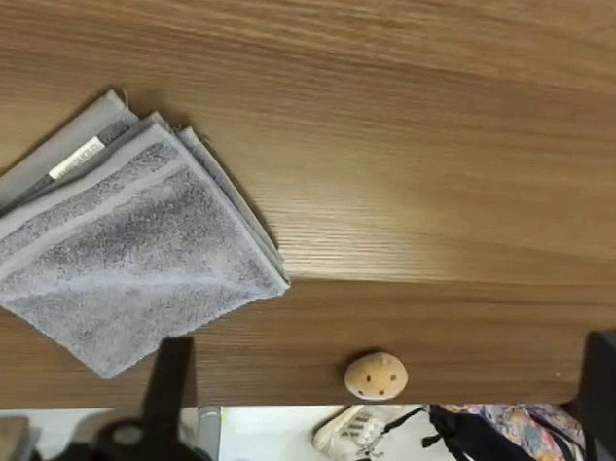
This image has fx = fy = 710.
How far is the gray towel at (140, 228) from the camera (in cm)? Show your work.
Real span ≈ 17.4 cm
Edge pixels: (13, 312), (224, 174)
Span in pixels = √((224 − 13)² + (312 − 174)²) = 252 px
Distance = focal length × real span / span in pixels = 710 × 17.4 / 252 = 49.0 cm
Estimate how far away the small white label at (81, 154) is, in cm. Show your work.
Real span ≈ 3.8 cm
Edge pixels: (51, 177), (100, 141)
Span in pixels = √((100 − 51)² + (177 − 141)²) = 61 px
Distance = focal length × real span / span in pixels = 710 × 3.8 / 61 = 44.2 cm
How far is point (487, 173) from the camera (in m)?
0.494
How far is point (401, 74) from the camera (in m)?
0.430
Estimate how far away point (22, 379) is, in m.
0.551
